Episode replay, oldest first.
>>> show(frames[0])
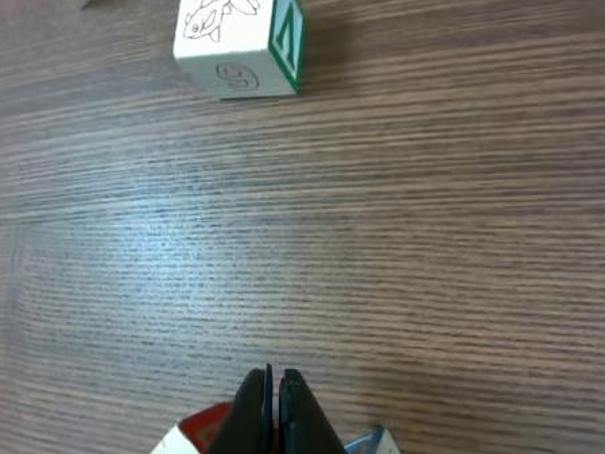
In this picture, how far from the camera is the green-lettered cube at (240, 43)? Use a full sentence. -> The camera depth at the green-lettered cube at (240, 43) is 12.1 cm.
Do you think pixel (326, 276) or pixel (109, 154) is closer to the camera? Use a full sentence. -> In the comparison between pixel (326, 276) and pixel (109, 154), the closer to the camera is pixel (326, 276).
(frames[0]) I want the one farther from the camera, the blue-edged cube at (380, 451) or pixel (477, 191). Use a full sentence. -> Comparing pixel (477, 191) and the blue-edged cube at (380, 451), the more distant object is pixel (477, 191).
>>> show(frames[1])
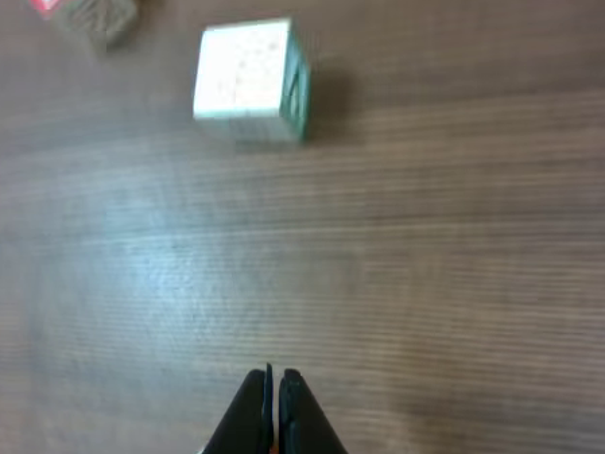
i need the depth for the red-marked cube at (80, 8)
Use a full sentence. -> The camera sees the red-marked cube at (80, 8) at a depth of 17.6 cm.
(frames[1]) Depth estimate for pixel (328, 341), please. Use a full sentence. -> The estimated depth of pixel (328, 341) from the camera is 14.7 cm.
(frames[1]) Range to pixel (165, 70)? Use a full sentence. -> The estimated depth of pixel (165, 70) from the camera is 18.4 cm.
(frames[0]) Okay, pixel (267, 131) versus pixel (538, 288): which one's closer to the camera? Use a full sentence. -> Measured from the camera, the closer of pixel (267, 131) and pixel (538, 288) is pixel (538, 288).
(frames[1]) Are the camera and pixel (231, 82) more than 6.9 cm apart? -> Yes.
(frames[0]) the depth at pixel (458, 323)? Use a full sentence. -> Pixel (458, 323) sits 12.2 cm from the camera.
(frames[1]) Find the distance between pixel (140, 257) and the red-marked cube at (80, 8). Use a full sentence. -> The real-world distance between pixel (140, 257) and the red-marked cube at (80, 8) is approximately 10.7 cm.
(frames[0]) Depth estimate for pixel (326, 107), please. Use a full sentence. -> Pixel (326, 107) appears at a camera distance of 14.3 cm.
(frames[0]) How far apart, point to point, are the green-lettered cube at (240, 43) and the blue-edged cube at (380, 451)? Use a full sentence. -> The blue-edged cube at (380, 451) lies at a distance from the green-lettered cube at (240, 43) of about 11.2 cm.
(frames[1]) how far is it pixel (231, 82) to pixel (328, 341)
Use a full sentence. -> The 3D distance between pixel (231, 82) and pixel (328, 341) comes to 9.0 cm.
